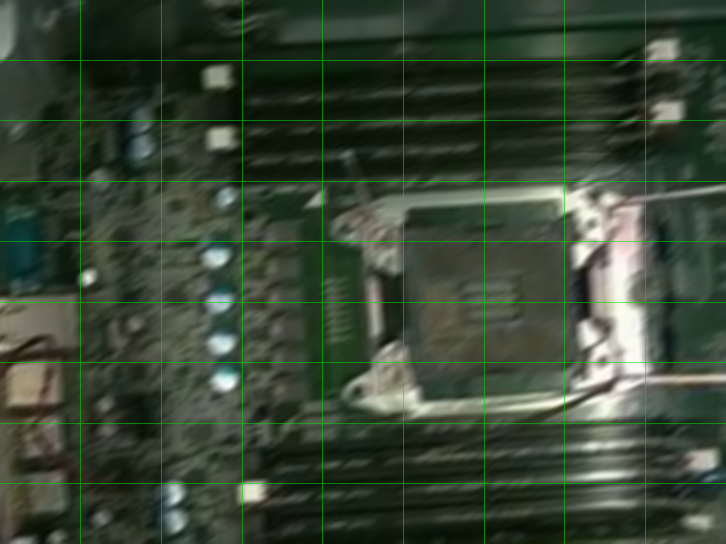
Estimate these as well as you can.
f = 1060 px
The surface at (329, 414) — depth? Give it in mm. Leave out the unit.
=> 358
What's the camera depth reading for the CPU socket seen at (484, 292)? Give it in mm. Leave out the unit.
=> 368
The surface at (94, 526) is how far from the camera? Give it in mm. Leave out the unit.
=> 340
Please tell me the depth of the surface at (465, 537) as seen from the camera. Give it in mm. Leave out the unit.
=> 360
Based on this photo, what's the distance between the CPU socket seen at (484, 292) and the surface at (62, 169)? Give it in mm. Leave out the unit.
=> 149
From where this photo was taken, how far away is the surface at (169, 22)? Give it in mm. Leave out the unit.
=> 332
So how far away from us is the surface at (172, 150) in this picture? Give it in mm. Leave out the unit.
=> 357
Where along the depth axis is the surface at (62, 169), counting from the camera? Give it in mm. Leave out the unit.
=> 350
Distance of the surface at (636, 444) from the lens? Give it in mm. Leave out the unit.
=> 372
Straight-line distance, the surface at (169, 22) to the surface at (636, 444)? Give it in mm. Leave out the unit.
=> 209
